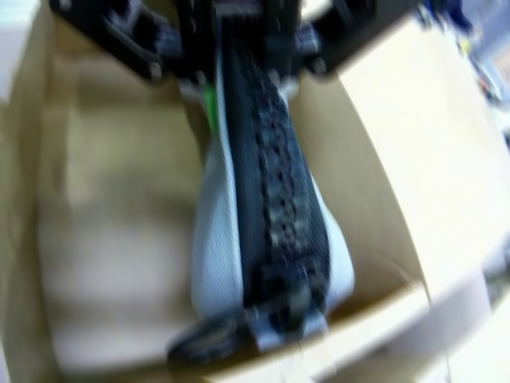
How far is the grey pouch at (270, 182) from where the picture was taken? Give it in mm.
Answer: The grey pouch at (270, 182) appears at a camera distance of 86 mm.
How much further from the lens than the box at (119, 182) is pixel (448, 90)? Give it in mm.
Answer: The difference in camera distance, pixel (448, 90) minus the box at (119, 182), is 43 mm.
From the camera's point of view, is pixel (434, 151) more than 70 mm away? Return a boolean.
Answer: True
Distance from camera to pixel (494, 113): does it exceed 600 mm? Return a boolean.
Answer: True
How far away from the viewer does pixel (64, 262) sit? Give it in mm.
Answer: The depth of pixel (64, 262) is 136 mm.
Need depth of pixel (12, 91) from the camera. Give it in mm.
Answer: The picture puts pixel (12, 91) at a depth of 92 mm.
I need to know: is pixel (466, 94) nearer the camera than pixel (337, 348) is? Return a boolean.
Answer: False
